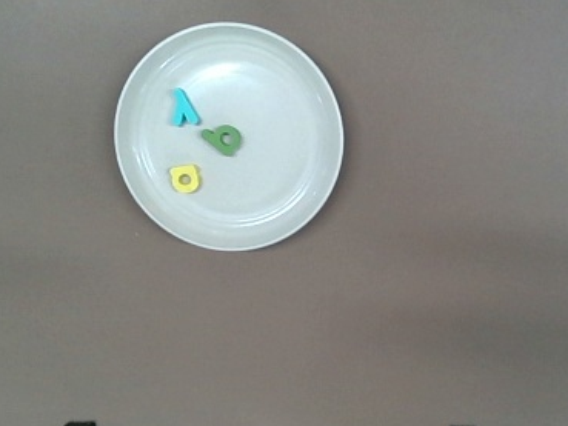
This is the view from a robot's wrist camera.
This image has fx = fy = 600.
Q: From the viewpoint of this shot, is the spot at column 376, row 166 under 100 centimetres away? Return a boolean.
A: True
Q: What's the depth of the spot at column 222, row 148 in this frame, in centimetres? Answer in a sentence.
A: The distance between the lens and the spot at column 222, row 148 is 54.1 centimetres.
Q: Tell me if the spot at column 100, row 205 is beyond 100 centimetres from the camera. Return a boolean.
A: False
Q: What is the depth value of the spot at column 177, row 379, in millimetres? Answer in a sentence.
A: Seen from the camera, the spot at column 177, row 379 lies at a depth of 603 millimetres.
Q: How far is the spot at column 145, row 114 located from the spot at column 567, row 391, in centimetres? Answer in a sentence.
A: A string stretched from the spot at column 145, row 114 to the spot at column 567, row 391 would measure 49.3 centimetres.
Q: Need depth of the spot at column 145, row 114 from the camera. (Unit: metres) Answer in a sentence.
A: In camera coordinates, the spot at column 145, row 114 has a depth of 0.535 metres.
